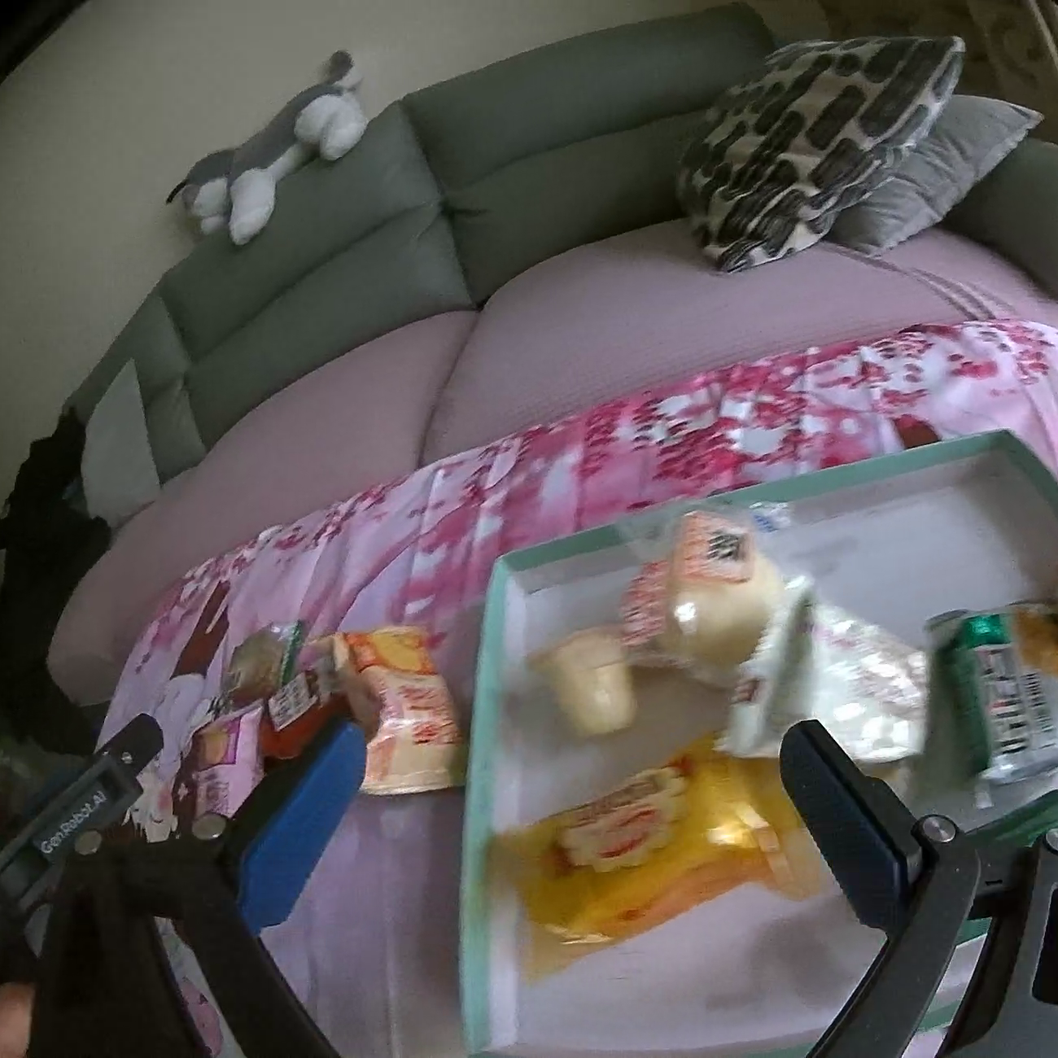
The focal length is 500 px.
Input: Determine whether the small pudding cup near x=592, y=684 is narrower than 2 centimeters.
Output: No
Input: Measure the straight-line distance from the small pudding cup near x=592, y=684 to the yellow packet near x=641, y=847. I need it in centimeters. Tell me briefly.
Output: Roughly 7.3 centimeters.
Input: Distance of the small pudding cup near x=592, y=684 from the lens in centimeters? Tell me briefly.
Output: Roughly 18.6 centimeters from the viewpoint.
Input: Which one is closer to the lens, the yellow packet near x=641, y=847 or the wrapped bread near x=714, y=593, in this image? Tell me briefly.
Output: Going with the yellow packet.
